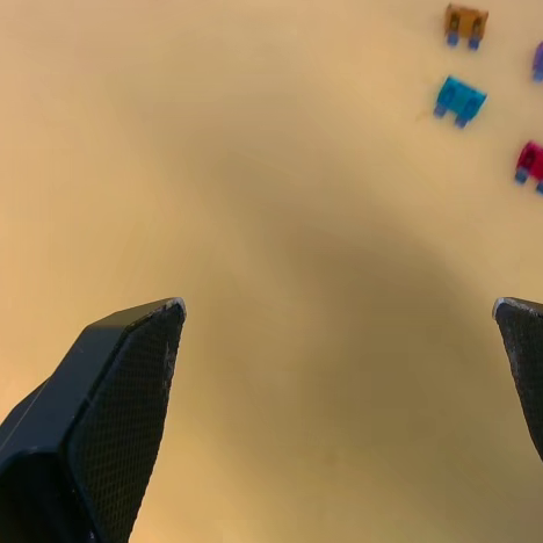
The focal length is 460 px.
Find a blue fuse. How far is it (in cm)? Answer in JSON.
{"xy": [457, 98], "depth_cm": 19.8}
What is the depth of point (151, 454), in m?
0.082
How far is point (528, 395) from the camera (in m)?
0.088
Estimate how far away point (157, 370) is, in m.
0.086
